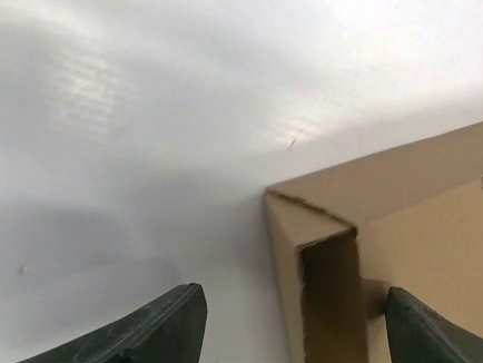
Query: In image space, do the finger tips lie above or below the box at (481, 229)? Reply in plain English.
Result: The finger tips appear below the box at (481, 229) in the photo.
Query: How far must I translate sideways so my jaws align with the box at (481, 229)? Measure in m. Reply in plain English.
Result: The side offset from the fingertips to the box at (481, 229) works out to 0.07m to the right.
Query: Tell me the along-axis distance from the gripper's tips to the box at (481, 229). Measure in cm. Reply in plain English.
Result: The forward offset of the box at (481, 229) from the gripper's fingertips along the approach axis is 3cm.
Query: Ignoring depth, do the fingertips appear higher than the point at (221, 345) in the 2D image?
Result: Yes.
